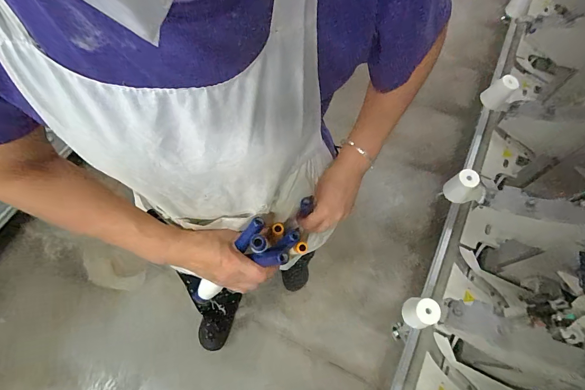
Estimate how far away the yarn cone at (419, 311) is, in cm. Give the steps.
Endpoints: (401, 313), (441, 313)
Physical size ≈ 8.2 cm
Apparent size = 441 − 401 = 40 px
Focal length ≈ 320 px
Depth = focal length × physical size / apparent size = 320 × 8.2 / 40 = 65.6 cm
